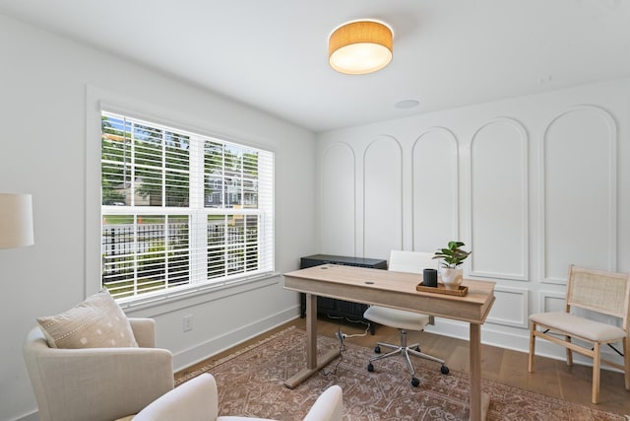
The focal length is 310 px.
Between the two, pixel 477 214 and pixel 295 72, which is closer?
pixel 295 72

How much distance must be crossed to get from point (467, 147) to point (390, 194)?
100 cm

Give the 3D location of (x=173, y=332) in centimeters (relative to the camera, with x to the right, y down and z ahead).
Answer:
(-122, 105, 268)

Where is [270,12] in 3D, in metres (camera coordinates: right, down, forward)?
(-0.26, -1.16, 1.83)

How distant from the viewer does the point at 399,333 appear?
3.49 meters

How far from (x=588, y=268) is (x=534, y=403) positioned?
136 cm

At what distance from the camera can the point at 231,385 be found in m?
2.46

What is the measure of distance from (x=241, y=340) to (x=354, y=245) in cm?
184

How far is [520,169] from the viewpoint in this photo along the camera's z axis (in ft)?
10.3

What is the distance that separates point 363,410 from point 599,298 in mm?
2224

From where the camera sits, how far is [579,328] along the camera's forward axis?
240 centimetres

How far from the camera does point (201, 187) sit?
3.00 meters

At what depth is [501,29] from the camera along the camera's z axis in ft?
6.52

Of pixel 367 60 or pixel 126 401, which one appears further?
pixel 367 60

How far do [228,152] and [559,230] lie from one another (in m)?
3.36

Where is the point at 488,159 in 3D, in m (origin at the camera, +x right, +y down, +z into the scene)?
(1.84, -0.54, 3.29)

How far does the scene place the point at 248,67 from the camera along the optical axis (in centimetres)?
251

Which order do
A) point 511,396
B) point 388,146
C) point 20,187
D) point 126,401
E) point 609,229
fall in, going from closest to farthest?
point 126,401 → point 20,187 → point 511,396 → point 609,229 → point 388,146

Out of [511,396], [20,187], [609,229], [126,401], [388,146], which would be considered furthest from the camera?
[388,146]

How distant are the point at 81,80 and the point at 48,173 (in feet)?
2.25

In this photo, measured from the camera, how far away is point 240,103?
331cm

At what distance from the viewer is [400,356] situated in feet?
9.62
